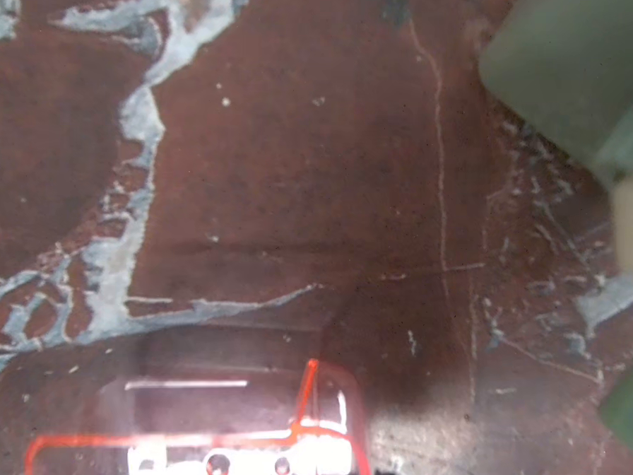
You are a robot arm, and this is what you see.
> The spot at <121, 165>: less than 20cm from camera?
yes
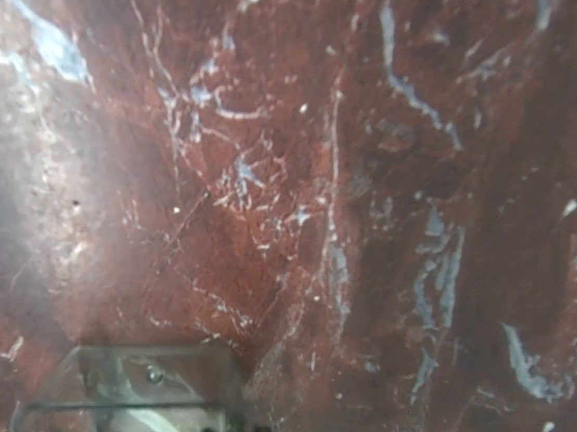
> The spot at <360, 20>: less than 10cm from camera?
yes
